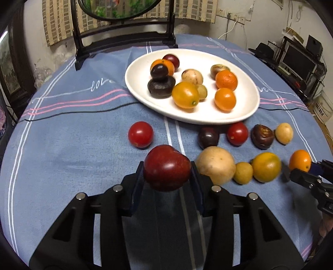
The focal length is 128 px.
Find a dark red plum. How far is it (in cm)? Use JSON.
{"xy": [167, 167], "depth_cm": 9.3}
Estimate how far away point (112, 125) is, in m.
0.172
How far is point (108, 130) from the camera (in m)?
0.165
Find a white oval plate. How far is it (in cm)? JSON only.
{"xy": [247, 112], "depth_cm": 15.9}
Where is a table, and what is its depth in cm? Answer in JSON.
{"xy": [62, 145], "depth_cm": 14.5}
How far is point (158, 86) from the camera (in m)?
0.185
